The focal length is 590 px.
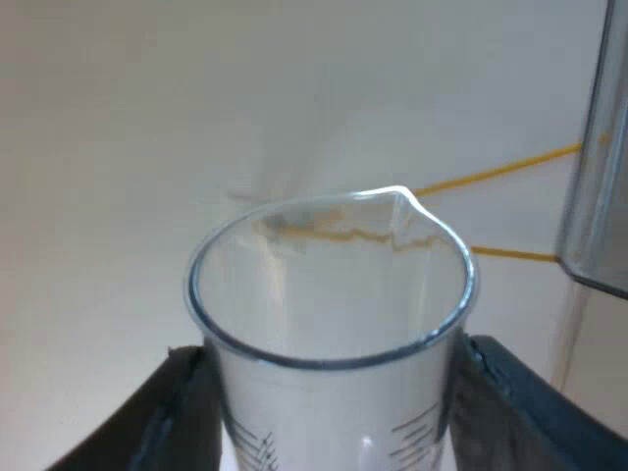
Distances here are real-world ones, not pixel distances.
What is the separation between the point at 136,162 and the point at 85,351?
281 mm

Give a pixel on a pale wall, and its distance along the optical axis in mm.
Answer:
[147,97], 846 mm

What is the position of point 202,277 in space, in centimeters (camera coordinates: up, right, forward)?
(-0.5, -2.2, 11.1)

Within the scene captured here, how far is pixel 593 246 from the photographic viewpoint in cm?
20.2

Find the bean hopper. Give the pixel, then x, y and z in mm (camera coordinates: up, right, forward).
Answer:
[598, 167], at (28, 92, 201)

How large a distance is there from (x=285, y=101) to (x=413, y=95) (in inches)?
7.60

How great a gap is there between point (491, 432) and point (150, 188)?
812 mm

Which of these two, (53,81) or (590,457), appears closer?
(590,457)

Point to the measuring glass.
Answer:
(334, 313)

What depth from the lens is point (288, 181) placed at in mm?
888

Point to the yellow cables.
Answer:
[492,174]

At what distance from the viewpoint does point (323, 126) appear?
0.89 metres

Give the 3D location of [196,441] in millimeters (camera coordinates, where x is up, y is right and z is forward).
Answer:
(-30, -20, 96)

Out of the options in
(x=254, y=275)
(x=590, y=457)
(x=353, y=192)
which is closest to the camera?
(x=590, y=457)

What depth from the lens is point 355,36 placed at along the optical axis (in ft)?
2.88

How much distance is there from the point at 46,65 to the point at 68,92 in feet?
0.14

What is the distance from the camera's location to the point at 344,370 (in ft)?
0.29

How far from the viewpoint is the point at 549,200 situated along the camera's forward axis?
92.2cm

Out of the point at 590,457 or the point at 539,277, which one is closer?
the point at 590,457

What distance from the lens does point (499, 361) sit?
10.0 cm

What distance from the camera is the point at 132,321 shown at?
86.5 cm
